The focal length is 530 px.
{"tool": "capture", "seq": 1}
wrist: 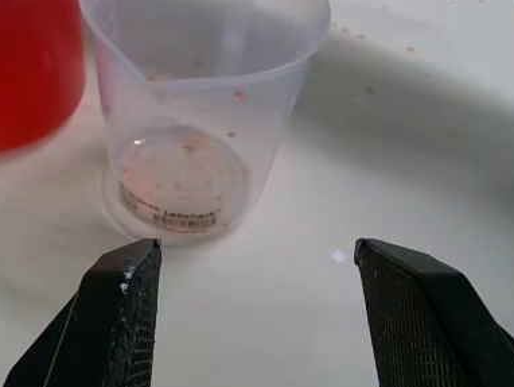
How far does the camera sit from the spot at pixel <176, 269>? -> roughly 20.4 centimeters
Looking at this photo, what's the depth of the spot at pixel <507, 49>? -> roughly 32.8 centimeters
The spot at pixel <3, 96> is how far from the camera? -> roughly 19.3 centimeters
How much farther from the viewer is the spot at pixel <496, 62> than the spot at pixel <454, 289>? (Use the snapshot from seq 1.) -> roughly 24.1 centimeters
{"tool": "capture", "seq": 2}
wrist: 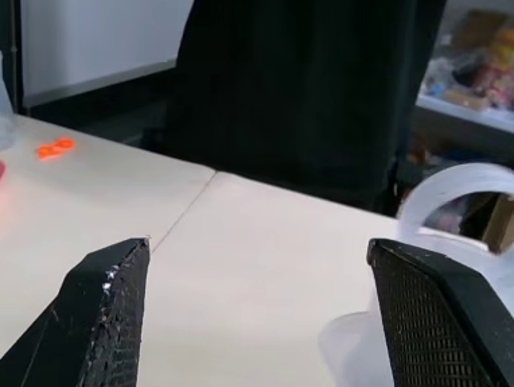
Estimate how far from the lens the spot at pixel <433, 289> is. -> roughly 7.9 centimeters
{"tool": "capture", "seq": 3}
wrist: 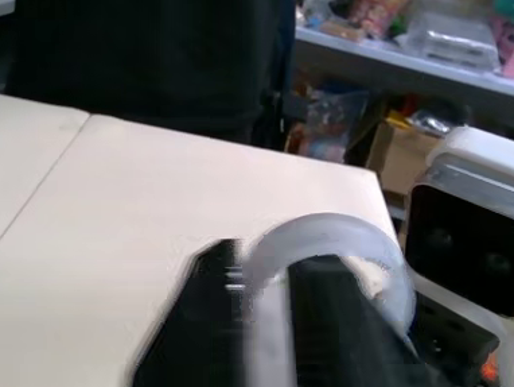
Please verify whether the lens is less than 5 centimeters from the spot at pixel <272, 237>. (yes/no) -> no
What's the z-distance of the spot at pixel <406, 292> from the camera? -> roughly 10.0 centimeters
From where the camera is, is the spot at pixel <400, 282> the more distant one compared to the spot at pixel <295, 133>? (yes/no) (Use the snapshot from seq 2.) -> no
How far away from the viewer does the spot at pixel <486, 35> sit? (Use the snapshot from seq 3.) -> roughly 159.3 centimeters
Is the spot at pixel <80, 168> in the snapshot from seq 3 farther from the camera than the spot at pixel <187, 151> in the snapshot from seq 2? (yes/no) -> no
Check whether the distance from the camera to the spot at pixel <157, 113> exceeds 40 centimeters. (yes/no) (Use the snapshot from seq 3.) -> yes
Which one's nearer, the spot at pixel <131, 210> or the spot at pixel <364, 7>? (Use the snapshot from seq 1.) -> the spot at pixel <131, 210>
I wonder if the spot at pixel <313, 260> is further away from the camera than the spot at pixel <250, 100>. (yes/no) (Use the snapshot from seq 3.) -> no
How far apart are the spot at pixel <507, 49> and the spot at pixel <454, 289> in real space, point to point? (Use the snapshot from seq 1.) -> roughly 29.5 centimeters
